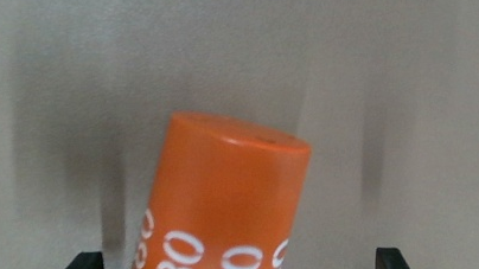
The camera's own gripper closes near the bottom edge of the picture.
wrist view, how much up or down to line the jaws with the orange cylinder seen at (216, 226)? Estimate: 3 centimeters up.
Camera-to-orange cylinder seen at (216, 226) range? The camera is 12 centimeters from the orange cylinder seen at (216, 226).
